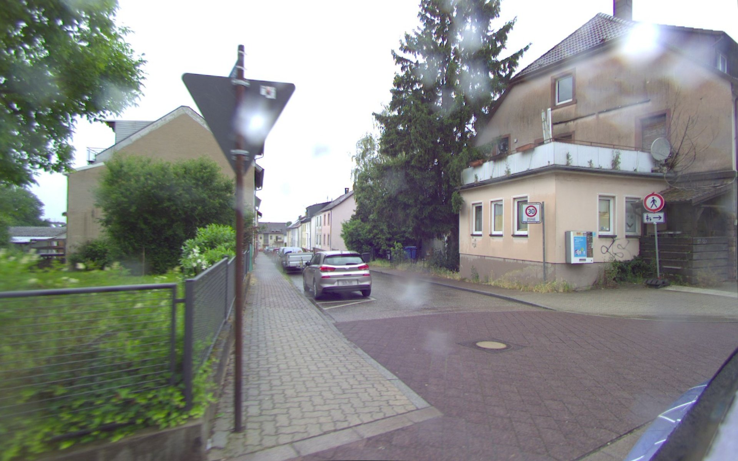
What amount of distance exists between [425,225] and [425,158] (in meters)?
3.48

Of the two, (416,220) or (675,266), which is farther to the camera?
(416,220)

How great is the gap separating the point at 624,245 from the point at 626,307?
492cm

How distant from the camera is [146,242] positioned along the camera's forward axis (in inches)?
644

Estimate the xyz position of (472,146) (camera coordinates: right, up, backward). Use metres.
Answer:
(5.48, 3.85, -19.32)

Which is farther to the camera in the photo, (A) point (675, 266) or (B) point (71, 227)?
(B) point (71, 227)

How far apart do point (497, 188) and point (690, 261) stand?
21.8 feet

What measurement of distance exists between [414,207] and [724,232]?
11.8m

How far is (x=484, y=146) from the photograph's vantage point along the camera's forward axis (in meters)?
18.8

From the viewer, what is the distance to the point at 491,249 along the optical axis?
52.6ft

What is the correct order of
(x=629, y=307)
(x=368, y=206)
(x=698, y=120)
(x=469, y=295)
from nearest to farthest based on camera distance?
1. (x=629, y=307)
2. (x=469, y=295)
3. (x=698, y=120)
4. (x=368, y=206)

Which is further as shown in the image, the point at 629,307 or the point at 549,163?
the point at 549,163

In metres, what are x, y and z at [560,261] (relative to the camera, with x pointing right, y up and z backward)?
(6.45, -1.13, -12.57)

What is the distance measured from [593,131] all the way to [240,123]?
18.4m

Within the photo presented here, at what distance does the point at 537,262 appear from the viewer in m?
13.4

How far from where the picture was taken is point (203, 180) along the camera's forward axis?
16477 mm

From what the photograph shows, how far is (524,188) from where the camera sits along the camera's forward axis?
14.1 meters

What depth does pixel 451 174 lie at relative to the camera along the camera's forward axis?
1873cm

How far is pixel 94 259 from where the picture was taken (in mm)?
23365

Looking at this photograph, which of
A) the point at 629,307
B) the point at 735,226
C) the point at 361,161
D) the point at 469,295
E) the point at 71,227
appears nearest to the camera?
the point at 629,307

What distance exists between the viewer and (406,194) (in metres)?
19.8

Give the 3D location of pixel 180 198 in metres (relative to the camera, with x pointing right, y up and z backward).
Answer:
(-7.80, 1.12, -16.22)

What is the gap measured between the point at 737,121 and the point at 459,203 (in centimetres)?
980
